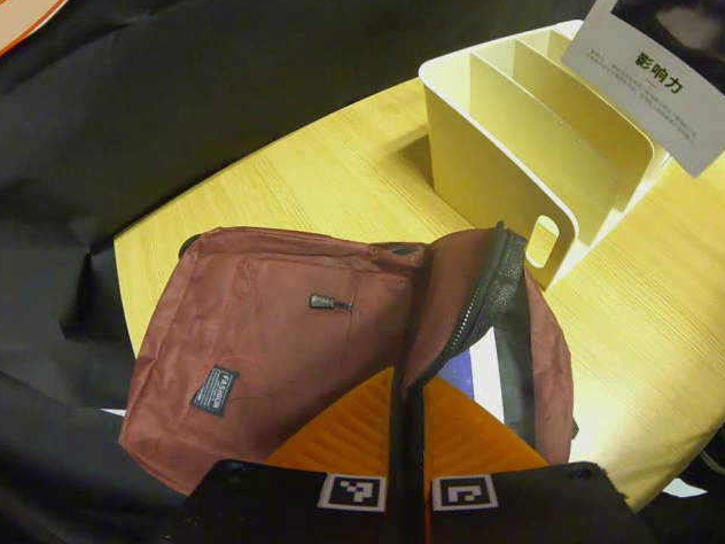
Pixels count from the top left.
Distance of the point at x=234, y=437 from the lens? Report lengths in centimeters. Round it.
~27 centimeters
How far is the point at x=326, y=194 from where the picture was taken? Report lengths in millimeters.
~500 millimeters
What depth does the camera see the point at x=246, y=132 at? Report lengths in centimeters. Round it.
~51 centimeters
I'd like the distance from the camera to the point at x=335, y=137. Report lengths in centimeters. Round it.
~56 centimeters
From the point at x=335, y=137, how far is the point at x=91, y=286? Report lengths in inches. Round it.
~20 inches
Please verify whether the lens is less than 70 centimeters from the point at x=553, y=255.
yep
